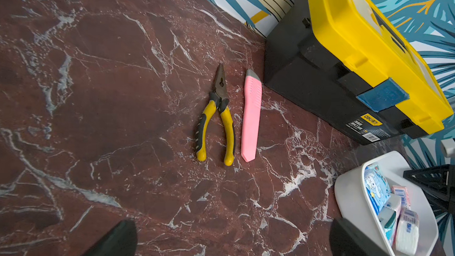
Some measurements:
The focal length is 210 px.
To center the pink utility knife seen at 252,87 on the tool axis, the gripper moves 3.4 centimeters to the right and 3.8 centimeters down.
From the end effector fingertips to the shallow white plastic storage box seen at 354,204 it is 32.8 centimeters.
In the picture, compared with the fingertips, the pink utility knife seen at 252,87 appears higher.
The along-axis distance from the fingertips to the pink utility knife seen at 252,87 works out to 27.3 centimeters.
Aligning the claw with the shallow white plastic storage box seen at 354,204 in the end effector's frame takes 20.0 centimeters to the right and 19.3 centimeters down.
